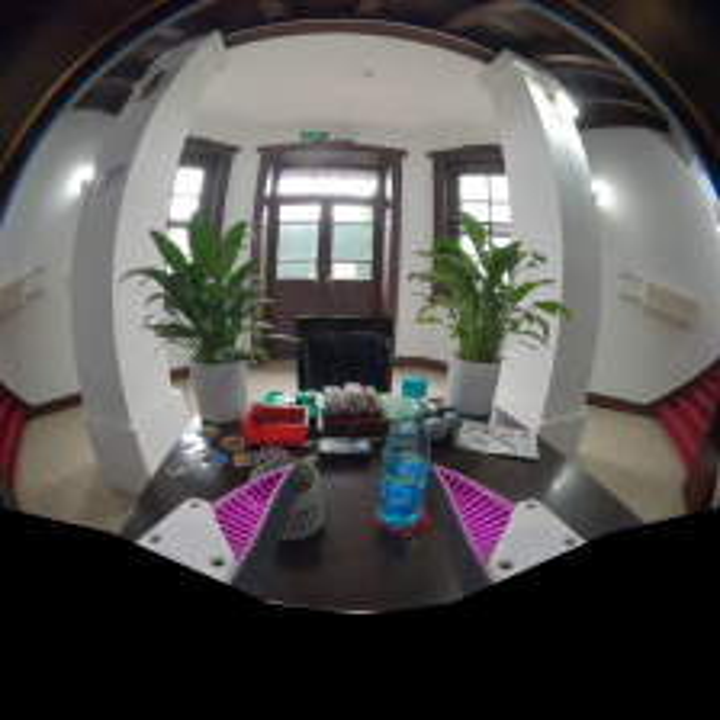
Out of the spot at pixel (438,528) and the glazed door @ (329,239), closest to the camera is the spot at pixel (438,528).
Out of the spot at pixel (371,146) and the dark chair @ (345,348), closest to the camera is the dark chair @ (345,348).
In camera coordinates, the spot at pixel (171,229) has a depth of 2.58 m.
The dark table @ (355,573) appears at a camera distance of 0.29 m.
